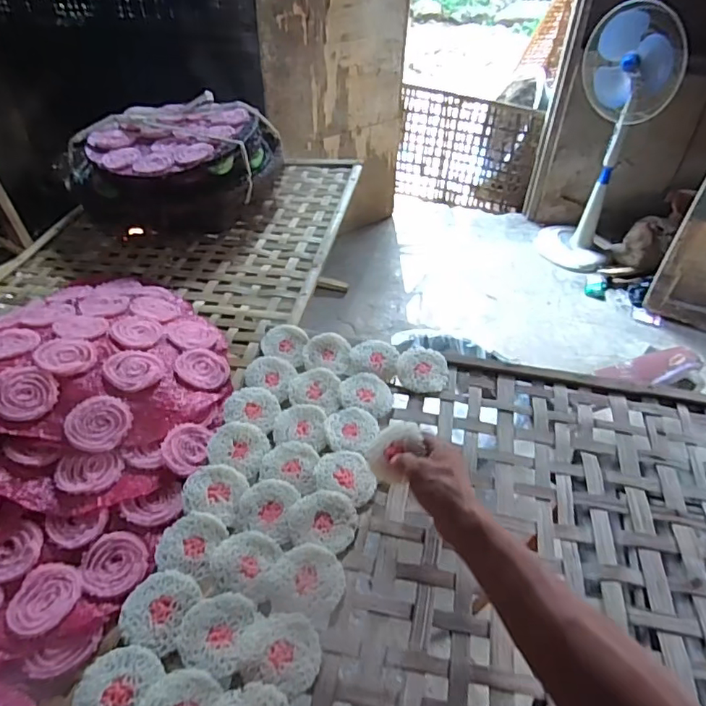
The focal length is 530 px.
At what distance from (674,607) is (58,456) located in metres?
0.72

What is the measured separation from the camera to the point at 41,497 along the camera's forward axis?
2.008 ft

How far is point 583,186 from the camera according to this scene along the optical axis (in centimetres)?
232.3

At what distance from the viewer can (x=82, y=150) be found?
1.06m

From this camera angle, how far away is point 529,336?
208.0 cm

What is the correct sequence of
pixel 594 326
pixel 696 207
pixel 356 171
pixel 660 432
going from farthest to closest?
pixel 594 326
pixel 696 207
pixel 356 171
pixel 660 432

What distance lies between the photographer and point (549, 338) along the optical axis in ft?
6.78

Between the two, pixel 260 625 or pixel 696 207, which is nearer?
pixel 260 625

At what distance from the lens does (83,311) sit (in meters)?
0.80

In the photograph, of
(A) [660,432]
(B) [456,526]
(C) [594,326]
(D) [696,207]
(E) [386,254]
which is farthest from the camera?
(E) [386,254]

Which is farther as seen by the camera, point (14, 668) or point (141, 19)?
point (141, 19)

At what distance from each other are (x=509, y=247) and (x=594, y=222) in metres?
0.37

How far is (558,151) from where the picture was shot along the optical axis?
237.8 cm

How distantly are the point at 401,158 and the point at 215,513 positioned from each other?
7.740 feet

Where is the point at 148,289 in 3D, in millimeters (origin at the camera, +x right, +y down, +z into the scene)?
(-351, -109, 905)

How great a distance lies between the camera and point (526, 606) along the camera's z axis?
43.2 cm

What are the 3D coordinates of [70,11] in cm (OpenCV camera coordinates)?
(-117.3, -141.6, 218.7)

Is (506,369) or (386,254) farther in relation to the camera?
(386,254)

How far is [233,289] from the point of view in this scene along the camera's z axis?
36.91 inches

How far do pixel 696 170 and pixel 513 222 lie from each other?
775mm

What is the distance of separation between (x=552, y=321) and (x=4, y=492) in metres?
1.97

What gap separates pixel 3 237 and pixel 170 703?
6.363 feet

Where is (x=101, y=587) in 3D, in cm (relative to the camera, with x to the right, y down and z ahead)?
(-26.9, 25.1, 56.3)
